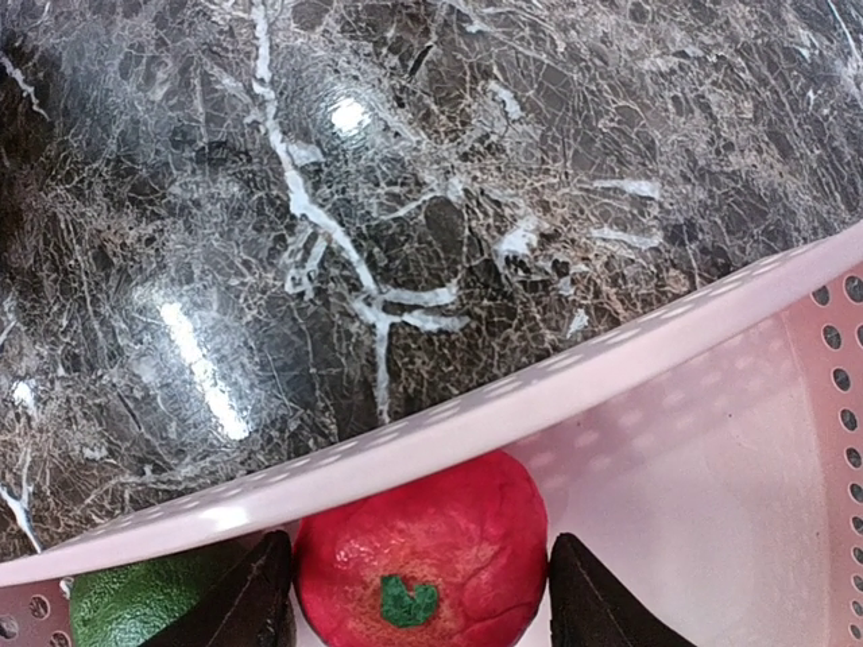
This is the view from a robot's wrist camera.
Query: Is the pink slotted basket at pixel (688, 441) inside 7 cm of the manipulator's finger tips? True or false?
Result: false
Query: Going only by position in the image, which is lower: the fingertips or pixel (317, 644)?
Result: pixel (317, 644)
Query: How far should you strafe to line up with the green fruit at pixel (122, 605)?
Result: 0.076 m left
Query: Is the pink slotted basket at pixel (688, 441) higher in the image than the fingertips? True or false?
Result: true
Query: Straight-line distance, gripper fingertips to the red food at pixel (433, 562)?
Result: 0.018 m
